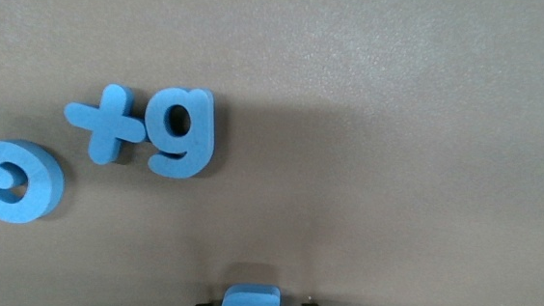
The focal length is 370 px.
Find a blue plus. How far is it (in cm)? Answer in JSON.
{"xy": [110, 123], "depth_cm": 13.5}
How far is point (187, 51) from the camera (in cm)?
13.5
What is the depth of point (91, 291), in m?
0.157
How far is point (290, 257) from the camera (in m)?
0.152
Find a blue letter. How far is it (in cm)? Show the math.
Location: (12, 163)
Edge pixels: (17, 140), (17, 222)
Size in pixels = 222 − 140 = 82 px
True size ≈ 3.2 cm
Depth = focal length × true size / size in pixels = 370 × 3.2 / 82 = 14.4 cm
